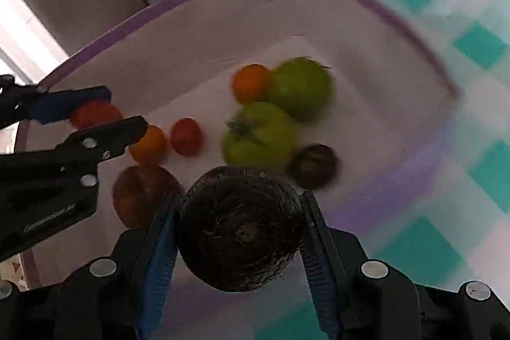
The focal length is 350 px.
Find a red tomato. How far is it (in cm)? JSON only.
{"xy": [186, 137], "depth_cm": 34.8}
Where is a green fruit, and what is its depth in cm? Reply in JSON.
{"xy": [259, 139], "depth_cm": 27.8}
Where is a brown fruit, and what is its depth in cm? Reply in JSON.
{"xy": [138, 191], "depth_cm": 29.2}
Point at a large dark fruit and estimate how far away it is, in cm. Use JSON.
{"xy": [240, 230], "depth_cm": 10.7}
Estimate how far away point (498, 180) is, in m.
0.247
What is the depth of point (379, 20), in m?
0.251
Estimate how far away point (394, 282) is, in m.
0.069
